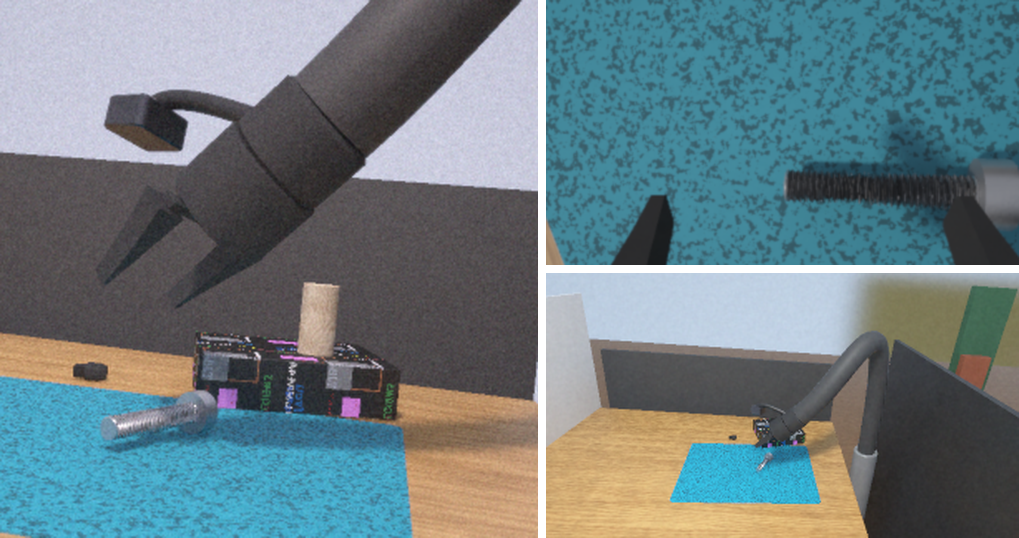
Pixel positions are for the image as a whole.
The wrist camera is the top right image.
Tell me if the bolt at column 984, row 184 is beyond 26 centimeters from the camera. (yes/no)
no
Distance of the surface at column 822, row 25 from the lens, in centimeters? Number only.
20.4
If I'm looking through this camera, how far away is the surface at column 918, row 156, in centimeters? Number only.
19.5
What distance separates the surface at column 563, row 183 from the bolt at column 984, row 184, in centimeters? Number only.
21.9
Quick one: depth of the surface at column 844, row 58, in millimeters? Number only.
202
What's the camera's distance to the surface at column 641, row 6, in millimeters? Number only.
222
